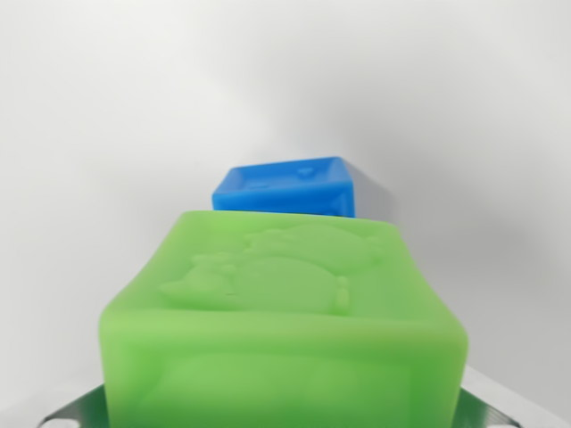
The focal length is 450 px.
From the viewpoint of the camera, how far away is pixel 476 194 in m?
0.223

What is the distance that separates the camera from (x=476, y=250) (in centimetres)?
23.1

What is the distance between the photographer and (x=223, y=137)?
217mm

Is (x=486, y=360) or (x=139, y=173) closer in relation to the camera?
(x=139, y=173)

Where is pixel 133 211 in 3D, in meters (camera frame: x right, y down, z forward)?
(-0.080, -0.002, 0.227)

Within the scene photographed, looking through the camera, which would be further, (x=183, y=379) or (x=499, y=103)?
(x=499, y=103)

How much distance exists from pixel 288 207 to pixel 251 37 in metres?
0.084

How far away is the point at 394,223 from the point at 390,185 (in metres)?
0.019

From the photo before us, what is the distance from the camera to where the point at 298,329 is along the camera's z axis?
0.230 ft

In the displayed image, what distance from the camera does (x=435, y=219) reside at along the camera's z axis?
227 millimetres

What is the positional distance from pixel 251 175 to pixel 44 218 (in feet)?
0.362

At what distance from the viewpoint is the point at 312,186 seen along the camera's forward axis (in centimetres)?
17.3

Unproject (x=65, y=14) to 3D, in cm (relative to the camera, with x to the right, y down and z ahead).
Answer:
(-10.1, -8.9, 20.3)

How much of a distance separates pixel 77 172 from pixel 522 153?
215 mm

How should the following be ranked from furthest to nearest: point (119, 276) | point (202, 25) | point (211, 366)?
point (119, 276)
point (202, 25)
point (211, 366)

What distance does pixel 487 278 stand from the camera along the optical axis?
0.235 metres

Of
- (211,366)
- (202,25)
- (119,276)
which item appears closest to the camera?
(211,366)

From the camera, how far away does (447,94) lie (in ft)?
0.691

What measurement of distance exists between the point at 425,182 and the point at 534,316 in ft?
0.314

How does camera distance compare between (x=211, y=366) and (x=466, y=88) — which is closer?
(x=211, y=366)

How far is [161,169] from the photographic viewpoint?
22.1 centimetres

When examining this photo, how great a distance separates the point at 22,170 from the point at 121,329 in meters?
0.189

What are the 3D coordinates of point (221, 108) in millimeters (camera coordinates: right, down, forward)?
(-33, -50, 213)
